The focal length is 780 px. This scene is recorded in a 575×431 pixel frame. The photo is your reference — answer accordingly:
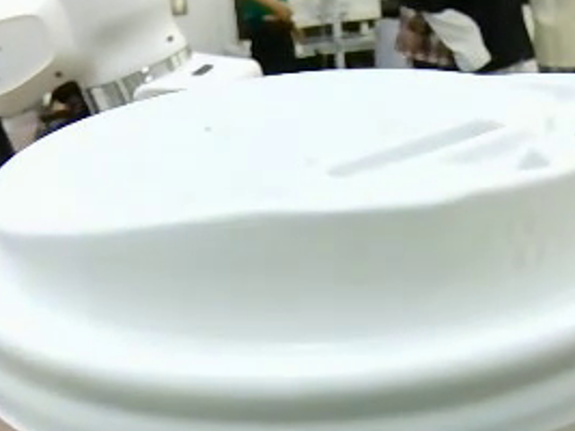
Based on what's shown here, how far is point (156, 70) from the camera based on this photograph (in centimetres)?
55.6

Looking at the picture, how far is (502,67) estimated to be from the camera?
3.001 m

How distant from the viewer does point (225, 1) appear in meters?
6.309

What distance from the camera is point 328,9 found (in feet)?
16.243

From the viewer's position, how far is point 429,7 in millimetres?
2942

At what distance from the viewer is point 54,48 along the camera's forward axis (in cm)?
49.8

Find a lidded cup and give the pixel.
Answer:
(332, 423)

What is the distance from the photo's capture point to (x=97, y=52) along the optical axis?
535 millimetres
